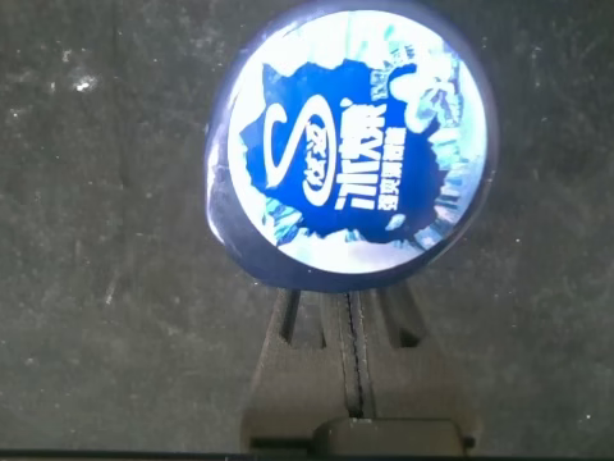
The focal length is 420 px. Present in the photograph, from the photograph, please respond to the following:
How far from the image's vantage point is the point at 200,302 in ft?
0.556

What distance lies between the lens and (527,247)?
0.153 metres

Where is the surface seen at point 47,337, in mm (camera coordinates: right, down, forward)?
(-115, 47, 181)

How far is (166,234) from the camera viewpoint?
6.18 inches

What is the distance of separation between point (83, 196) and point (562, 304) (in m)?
0.188

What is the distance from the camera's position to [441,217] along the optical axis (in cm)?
6.4

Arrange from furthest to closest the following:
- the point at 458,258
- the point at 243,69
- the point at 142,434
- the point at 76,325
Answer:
the point at 142,434 > the point at 76,325 > the point at 458,258 > the point at 243,69

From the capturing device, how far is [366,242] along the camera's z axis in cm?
6.5

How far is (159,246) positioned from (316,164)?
0.114 meters

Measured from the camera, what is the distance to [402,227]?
6.4cm

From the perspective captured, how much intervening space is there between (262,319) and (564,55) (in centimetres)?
14.0

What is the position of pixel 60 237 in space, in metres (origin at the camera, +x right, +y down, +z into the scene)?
(-0.095, 0.003, 0.159)

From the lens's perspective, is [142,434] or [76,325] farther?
[142,434]

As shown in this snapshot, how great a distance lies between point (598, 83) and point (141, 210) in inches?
6.25

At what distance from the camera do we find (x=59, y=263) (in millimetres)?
164

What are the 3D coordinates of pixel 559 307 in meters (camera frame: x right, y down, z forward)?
(0.100, 0.031, 0.164)

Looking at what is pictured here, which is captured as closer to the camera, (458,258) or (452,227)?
(452,227)

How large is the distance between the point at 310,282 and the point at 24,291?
15.7 cm

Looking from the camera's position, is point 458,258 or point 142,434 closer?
point 458,258

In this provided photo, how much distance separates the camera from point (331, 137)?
61 mm

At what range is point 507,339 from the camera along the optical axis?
0.562 feet

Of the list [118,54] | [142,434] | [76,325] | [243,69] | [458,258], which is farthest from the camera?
[142,434]

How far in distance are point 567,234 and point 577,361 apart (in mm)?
62
